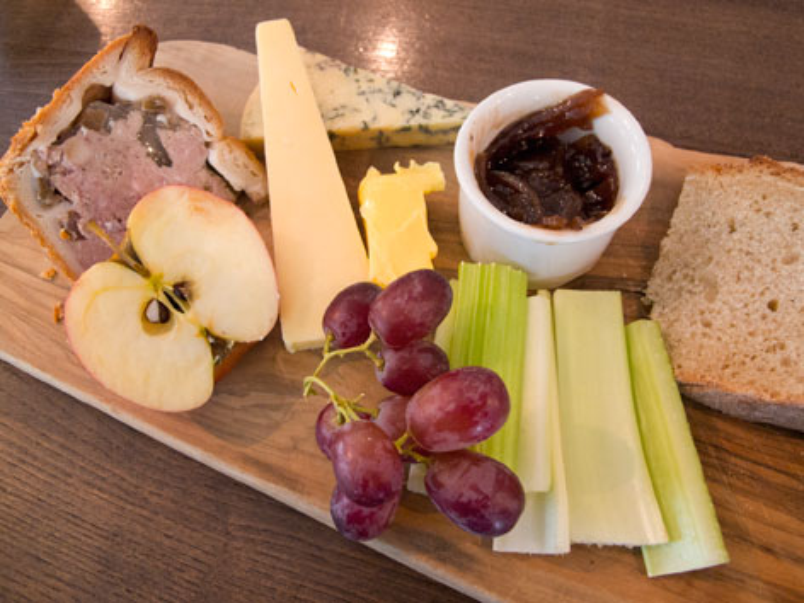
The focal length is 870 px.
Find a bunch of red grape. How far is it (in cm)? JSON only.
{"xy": [411, 416], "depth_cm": 25.4}
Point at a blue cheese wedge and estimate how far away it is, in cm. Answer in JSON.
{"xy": [367, 109], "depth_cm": 34.0}
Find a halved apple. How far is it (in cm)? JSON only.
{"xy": [172, 298], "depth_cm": 28.4}
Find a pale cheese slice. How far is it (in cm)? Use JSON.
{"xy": [302, 193], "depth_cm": 31.9}
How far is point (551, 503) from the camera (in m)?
0.27
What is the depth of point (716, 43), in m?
0.40
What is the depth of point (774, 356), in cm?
29.3
